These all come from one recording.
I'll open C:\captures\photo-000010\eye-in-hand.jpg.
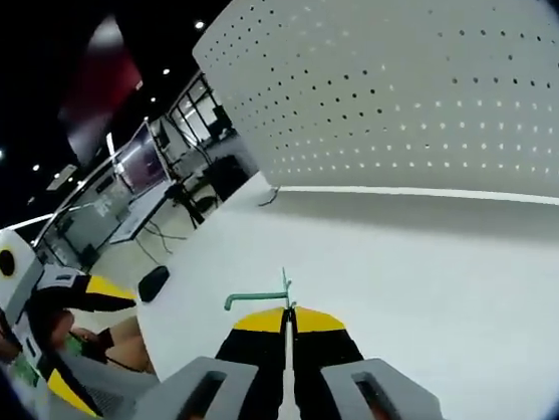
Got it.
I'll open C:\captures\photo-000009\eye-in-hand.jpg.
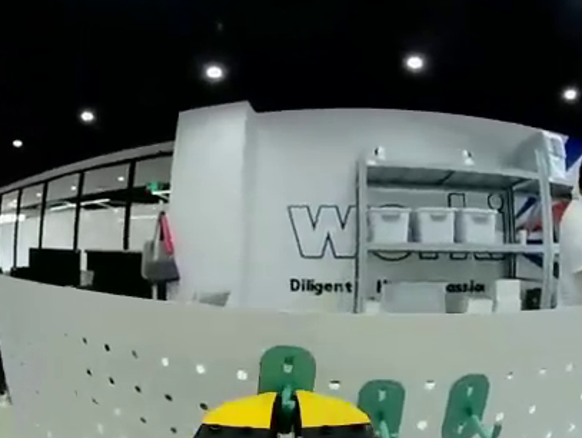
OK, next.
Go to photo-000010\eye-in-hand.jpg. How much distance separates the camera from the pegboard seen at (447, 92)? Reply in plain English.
The camera's distance to the pegboard seen at (447, 92) comes out to 145mm.

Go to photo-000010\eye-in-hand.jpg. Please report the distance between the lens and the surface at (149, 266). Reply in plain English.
The distance from the camera to the surface at (149, 266) is 2372mm.

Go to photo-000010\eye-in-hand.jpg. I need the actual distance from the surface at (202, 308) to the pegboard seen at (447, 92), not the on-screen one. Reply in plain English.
From the surface at (202, 308) to the pegboard seen at (447, 92) it is 426mm.

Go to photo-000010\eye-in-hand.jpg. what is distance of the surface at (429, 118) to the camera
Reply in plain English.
The distance from the camera to the surface at (429, 118) is 180mm.

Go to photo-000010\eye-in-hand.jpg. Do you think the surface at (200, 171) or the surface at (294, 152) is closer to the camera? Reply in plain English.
The nearer to the camera, of the surface at (200, 171) and the surface at (294, 152), is the surface at (294, 152).

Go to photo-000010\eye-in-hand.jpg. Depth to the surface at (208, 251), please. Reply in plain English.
The photo places the surface at (208, 251) at a depth of 415mm.

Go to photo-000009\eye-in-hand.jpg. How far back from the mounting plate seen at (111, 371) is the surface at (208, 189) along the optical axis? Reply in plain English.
Seen from the camera, the surface at (208, 189) lies further off than the mounting plate seen at (111, 371) by about 2364mm.

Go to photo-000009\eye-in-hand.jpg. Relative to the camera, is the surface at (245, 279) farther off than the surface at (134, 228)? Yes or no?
no

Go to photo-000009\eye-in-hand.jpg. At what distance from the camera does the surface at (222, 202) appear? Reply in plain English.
The surface at (222, 202) is at a depth of 2488mm.

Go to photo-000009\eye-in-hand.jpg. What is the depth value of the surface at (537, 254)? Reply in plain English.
The camera's distance to the surface at (537, 254) comes out to 2055mm.

